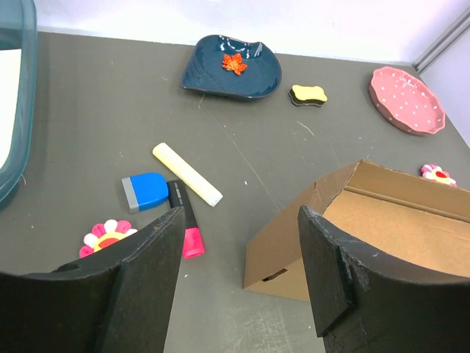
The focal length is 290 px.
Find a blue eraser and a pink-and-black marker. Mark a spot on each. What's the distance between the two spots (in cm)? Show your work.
Blue eraser: at (145, 190), depth ≈ 36.0 cm
Pink-and-black marker: at (193, 246), depth ≈ 35.0 cm
Offset in the image plane ≈ 9.1 cm
Depth offset = 36.0 - 35.0 = 1.0 cm
Straight-line distance = √(offset in the image plane² + depth offset²) = √(9.1² + 1.0²) = 9.2 cm
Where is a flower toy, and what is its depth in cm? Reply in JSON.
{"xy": [105, 234], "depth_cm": 32.1}
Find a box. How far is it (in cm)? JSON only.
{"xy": [413, 217], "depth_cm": 25.1}
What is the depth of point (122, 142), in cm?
40.6
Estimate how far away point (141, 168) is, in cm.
39.6
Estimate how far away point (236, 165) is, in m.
0.445
